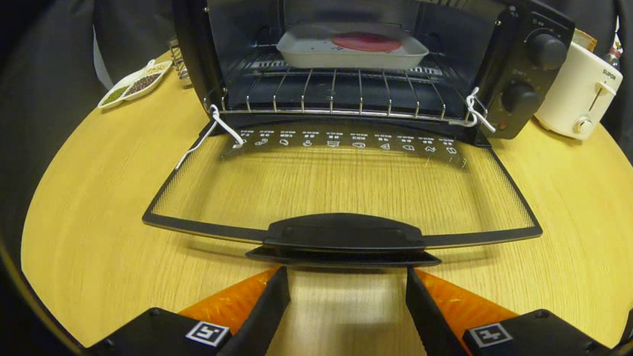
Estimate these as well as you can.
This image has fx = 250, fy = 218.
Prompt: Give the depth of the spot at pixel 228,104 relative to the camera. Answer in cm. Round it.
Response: 22 centimetres

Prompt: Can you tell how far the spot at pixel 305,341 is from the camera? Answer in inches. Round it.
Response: 5 inches

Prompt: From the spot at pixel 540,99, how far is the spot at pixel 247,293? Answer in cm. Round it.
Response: 30 centimetres

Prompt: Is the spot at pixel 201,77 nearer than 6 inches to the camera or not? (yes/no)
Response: no

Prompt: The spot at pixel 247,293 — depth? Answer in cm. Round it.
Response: 12 centimetres

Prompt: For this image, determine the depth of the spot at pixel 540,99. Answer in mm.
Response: 147 millimetres

